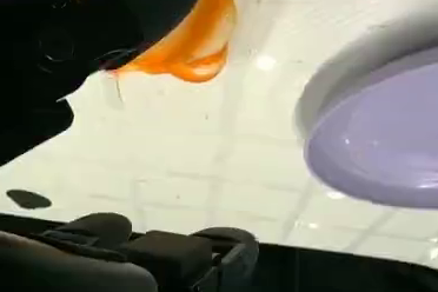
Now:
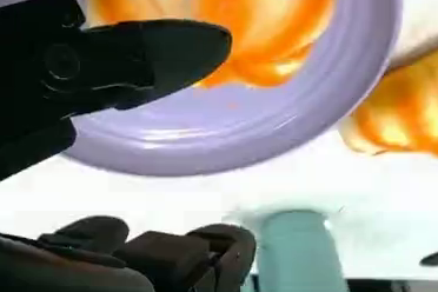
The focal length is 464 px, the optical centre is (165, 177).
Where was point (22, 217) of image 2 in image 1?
[273, 216]
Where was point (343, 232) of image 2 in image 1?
out of view
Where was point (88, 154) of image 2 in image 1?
[357, 189]
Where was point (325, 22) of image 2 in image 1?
out of view
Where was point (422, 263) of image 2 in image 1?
out of view
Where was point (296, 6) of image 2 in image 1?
out of view
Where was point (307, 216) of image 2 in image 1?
out of view
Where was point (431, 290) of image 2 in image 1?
out of view
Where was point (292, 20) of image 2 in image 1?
out of view
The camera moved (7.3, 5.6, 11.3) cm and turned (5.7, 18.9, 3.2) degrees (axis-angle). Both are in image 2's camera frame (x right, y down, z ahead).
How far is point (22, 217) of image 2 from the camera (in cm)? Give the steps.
Same point in image 1: (273, 216)
Lens distortion: small
Without the rotation = (273, 216) rotated by (-5.7, -18.9, -3.2) degrees = (122, 260)
Parallax in x = 122 - 22 = 100 px
Pixels from centre = 122 - 165 = -43 px
Depth = (focal length · move right - pixels from centre · move ahead) / parallax = (464 · 7.3 - (-43) · 11.3) / 100 = (3387.2 - (-485.9)) / 100 = 3873.1 / 100 = 38.7 cm
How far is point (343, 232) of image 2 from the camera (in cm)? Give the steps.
Same point in image 1: out of view, so can't triangulate
Depth by eye ≈ 45.6 cm
